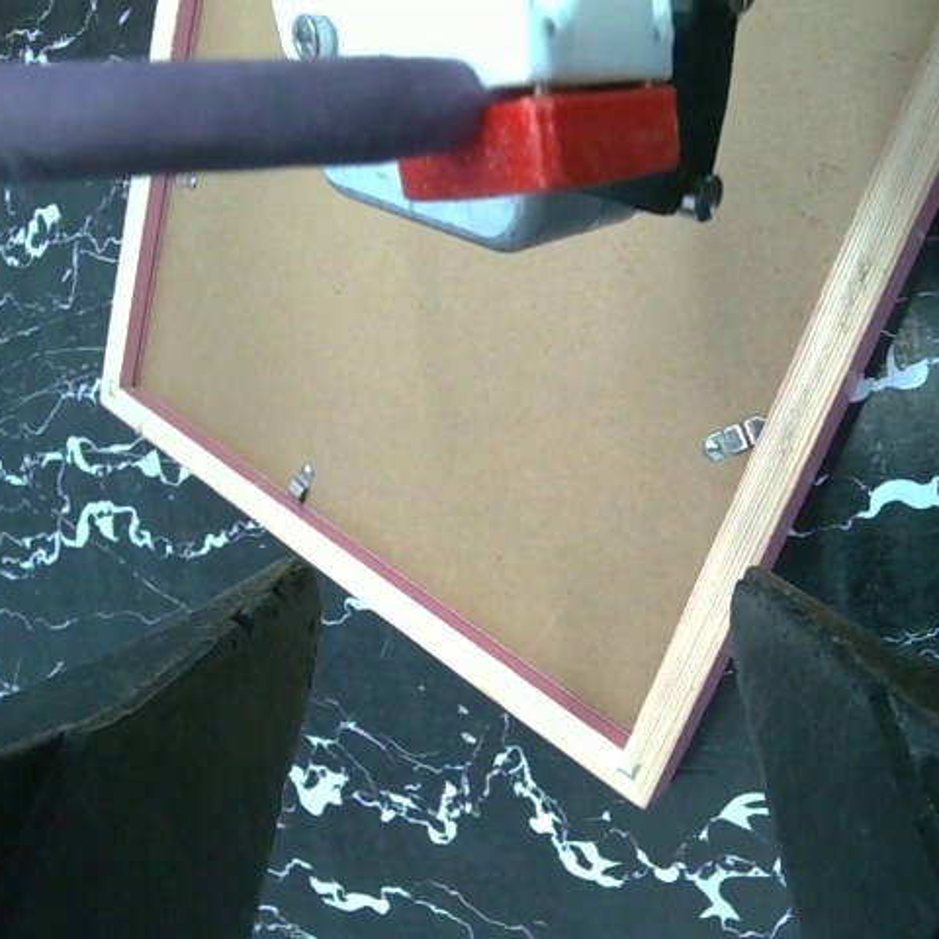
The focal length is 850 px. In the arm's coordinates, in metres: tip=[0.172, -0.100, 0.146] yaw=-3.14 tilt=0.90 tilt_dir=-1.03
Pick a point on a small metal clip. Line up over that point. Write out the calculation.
Small metal clip: at (732, 441)
Going straight down, the gripper lands at: (749, 492)
Gap right in the image ≈ -0.008 m
Gap up in the image ≈ 0.014 m
Image right, in the arm's axes = (cos(yaw), sin(yaw)) = (cos(-3.14), sin(-3.14)) = (-1.000, -0.002)
Image up, in the arm's axes = (-sin(yaw), cos(yaw)) = (0.002, -1.000)
Move = gap right × image right + gap up × image up = -0.008 × (-1.000, -0.002) + 0.014 × (0.002, -1.000) = (0.008, -0.014) m
New position = tip + move = (0.172, -0.100) + (0.008, -0.014) = (0.180, -0.114) m
Distance to move = √(0.008² + (-0.014)²) = 0.016 m
Lined up already (within 0.02 m)? 0.016 < 0.02, so yes
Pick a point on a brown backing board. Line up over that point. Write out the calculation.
Brown backing board: at (497, 390)
Going straight down, the gripper lands at: (749, 492)
Gap right in the image ≈ -0.096 m
Gap up in the image ≈ 0.028 m
Image right, in the arm's axes = (cos(yaw), sin(yaw)) = (cos(-3.14), sin(-3.14)) = (-1.000, -0.002)
Image up, in the arm's axes = (-sin(yaw), cos(yaw)) = (0.002, -1.000)
Move = gap right × image right + gap up × image up = -0.096 × (-1.000, -0.002) + 0.028 × (0.002, -1.000) = (0.096, -0.028) m
New position = tip + move = (0.172, -0.100) + (0.096, -0.028) = (0.268, -0.128) m
Distance to move = √(0.096² + (-0.028)²) = 0.100 m
Lined up already (within 0.02 m)? 0.100 ≥ 0.02, so no
